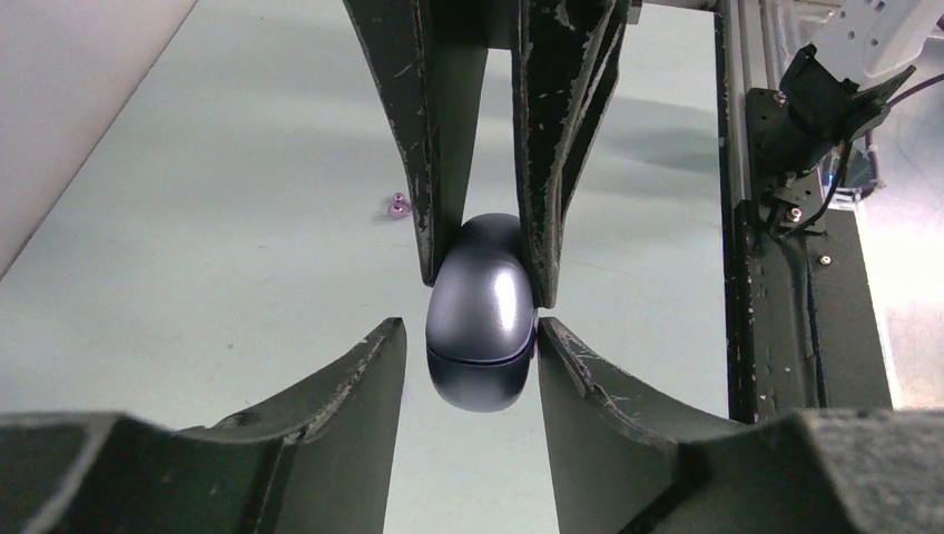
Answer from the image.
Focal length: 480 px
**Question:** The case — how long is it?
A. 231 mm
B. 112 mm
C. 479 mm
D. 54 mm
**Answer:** D

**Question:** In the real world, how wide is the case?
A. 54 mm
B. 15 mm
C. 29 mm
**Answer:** C

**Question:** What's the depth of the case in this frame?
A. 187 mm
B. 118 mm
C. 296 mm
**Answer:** B

